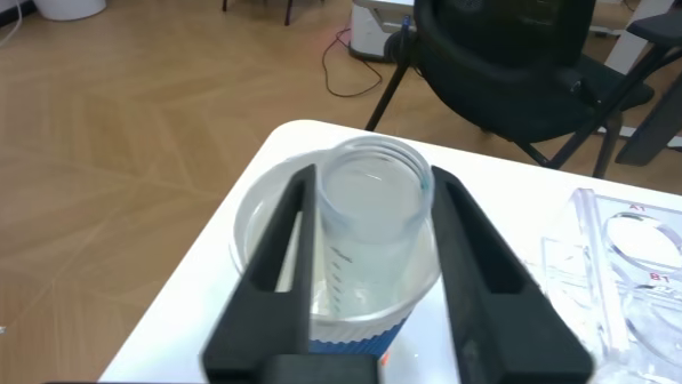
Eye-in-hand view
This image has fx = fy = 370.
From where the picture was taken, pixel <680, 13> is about 23.5 in away.
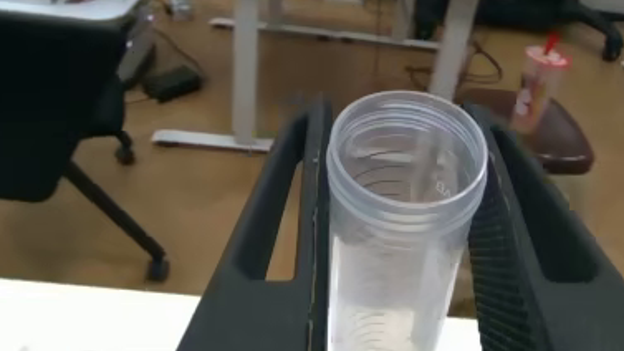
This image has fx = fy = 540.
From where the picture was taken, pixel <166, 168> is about 66.0 in away.
